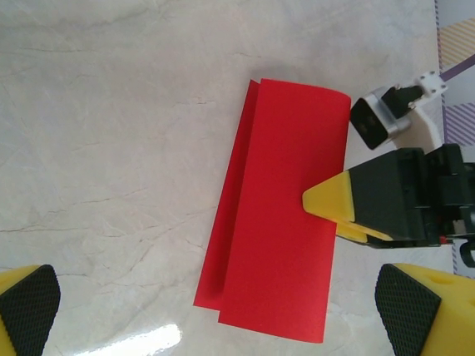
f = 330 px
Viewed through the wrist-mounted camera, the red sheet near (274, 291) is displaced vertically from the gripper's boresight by eleven centimetres down.
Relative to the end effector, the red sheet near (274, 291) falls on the right.
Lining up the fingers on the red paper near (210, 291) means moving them zero centimetres to the left and twelve centimetres down.
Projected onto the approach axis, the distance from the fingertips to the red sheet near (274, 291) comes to ten centimetres.
